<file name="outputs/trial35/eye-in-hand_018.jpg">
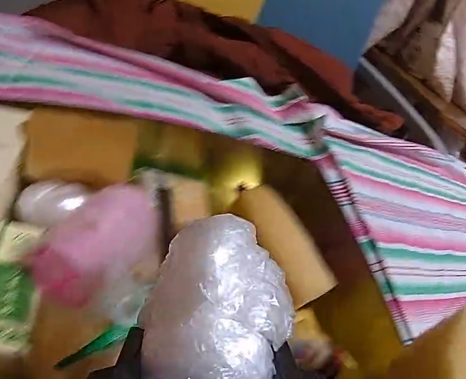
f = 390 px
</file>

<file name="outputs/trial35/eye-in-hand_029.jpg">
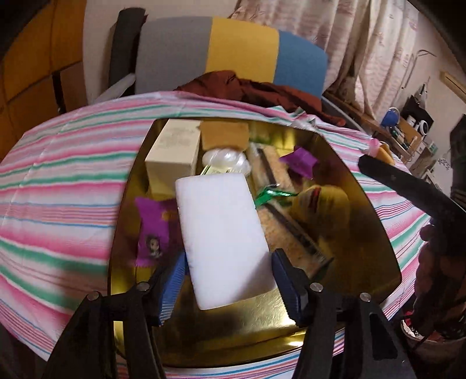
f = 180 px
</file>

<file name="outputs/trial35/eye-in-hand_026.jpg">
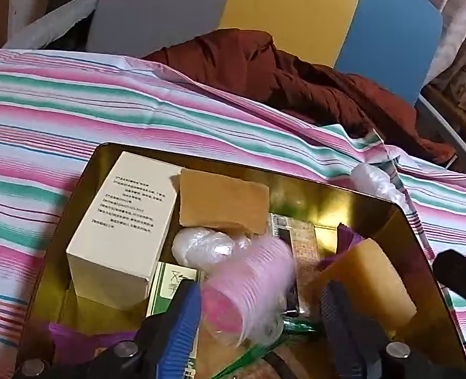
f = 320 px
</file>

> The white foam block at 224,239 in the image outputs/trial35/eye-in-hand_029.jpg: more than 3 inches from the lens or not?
yes
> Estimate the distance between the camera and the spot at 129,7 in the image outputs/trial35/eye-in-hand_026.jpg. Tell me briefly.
31.1 inches, roughly.
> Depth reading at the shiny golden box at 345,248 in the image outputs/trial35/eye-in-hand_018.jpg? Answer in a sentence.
The camera is 9.7 inches from the shiny golden box at 345,248 in the image outputs/trial35/eye-in-hand_018.jpg.
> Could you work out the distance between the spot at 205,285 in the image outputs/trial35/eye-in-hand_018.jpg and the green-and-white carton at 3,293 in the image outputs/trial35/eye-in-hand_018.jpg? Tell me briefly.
Approximately 4.1 inches.
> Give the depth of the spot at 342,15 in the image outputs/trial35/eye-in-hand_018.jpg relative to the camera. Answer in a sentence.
That's 40.0 inches.
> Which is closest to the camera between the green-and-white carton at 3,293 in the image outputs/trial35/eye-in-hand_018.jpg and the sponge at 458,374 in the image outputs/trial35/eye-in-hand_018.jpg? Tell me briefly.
Should be the sponge.
